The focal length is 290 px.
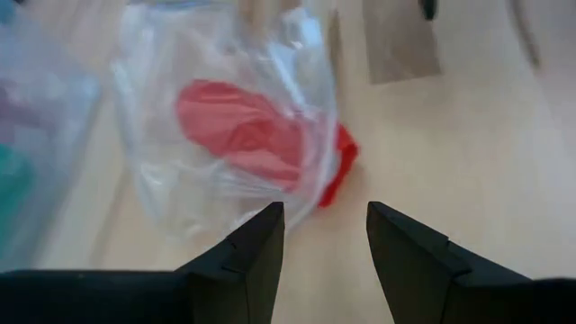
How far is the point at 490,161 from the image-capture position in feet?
0.481

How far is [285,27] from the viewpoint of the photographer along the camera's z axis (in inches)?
8.93

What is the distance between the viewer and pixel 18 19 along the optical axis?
16.00 inches

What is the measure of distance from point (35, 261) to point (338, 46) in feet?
0.875

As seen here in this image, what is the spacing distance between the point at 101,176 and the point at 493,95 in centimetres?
27.2

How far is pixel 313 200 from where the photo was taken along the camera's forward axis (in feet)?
0.509

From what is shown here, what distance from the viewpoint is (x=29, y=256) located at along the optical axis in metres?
0.209

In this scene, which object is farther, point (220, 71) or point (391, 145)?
point (220, 71)

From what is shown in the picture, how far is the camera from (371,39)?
0.204 meters

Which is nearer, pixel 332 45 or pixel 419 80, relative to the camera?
pixel 419 80

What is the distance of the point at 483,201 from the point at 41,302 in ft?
0.533

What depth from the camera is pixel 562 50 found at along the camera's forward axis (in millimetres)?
160

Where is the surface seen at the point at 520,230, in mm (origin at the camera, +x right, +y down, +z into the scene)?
(104, 30, 130)

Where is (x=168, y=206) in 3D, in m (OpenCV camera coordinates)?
(-0.081, 0.028, 0.193)

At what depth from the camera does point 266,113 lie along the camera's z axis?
16.2cm

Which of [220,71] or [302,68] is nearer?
[302,68]

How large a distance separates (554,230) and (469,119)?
0.215ft
